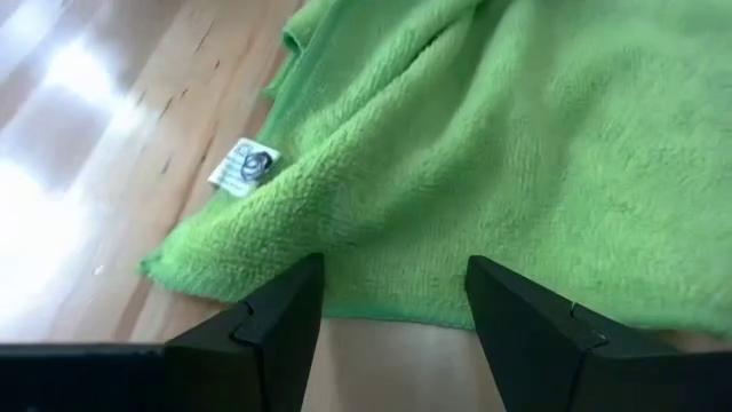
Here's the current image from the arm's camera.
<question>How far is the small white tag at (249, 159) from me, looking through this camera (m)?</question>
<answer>0.117 m</answer>
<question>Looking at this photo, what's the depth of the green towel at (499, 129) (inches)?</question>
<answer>4.9 in</answer>
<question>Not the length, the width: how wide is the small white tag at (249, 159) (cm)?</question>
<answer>1.8 cm</answer>
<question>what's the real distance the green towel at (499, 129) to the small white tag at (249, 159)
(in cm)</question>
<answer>8.2 cm</answer>
